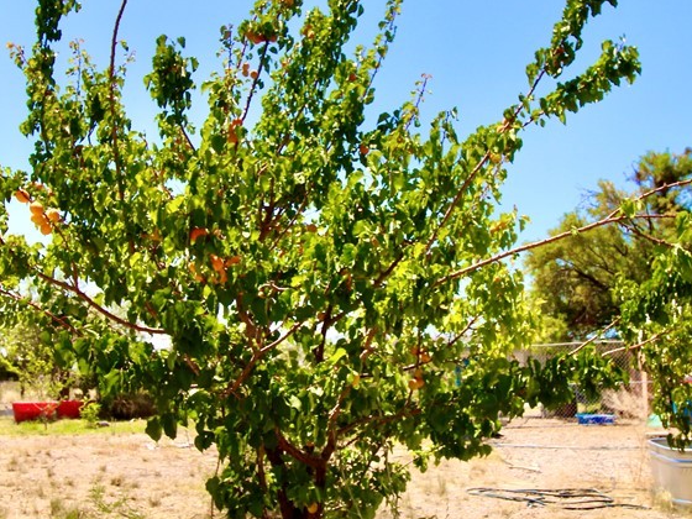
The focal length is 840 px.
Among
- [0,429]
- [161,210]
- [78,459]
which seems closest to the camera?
[161,210]

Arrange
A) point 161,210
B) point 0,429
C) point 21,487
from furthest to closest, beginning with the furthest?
point 0,429
point 21,487
point 161,210

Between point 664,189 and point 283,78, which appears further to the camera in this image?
point 283,78

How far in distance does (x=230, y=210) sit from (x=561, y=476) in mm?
9021

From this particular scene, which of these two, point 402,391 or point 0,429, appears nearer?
point 402,391

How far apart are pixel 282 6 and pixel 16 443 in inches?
493

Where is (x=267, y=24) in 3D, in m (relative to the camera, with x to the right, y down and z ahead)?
(-0.38, -1.14, 4.08)

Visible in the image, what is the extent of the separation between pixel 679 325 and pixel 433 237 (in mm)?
1513

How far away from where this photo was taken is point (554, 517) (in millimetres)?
8285

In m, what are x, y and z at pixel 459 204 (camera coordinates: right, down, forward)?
(0.47, -0.23, 3.47)

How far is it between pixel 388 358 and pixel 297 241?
652 millimetres

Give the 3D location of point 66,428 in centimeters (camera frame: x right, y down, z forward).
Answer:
(-588, 354, 1766)

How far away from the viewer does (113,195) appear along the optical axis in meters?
3.70

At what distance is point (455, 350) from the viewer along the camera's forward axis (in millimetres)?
3975

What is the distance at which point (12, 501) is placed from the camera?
9042 mm

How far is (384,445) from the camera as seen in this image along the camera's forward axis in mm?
4182

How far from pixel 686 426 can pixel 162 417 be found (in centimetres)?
447

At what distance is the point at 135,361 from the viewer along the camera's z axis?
3008 mm

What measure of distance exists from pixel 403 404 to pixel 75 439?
510 inches

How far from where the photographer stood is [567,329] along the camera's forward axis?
1070 inches

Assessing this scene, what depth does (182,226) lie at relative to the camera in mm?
3002

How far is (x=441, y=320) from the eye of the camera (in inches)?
153
